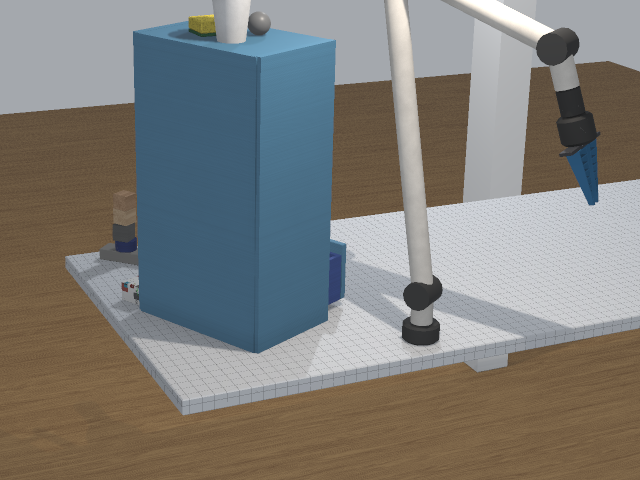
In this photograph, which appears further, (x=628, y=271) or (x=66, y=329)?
(x=66, y=329)

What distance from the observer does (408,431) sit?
3.838 metres

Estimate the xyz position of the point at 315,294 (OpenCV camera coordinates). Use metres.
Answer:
(-0.009, 0.103, 2.525)

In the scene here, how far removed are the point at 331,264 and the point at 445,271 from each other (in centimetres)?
35.0

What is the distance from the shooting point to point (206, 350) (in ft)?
7.992

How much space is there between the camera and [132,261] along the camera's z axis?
282.7cm

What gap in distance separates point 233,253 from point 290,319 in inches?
7.09

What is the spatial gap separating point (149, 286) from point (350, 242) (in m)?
0.587

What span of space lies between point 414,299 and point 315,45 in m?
0.498

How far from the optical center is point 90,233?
5327mm

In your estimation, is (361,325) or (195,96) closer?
(195,96)

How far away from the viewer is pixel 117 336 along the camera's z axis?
14.453 ft

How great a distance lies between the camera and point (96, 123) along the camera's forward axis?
687.7cm

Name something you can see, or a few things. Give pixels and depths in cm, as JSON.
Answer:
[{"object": "block", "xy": [123, 232], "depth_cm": 281.3}]

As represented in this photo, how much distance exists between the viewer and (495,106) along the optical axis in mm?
3918

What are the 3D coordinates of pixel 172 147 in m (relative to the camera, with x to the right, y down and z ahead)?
(-0.268, -0.168, 2.426)

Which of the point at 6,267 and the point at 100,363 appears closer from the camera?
the point at 100,363

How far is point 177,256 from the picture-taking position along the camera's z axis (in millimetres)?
2493
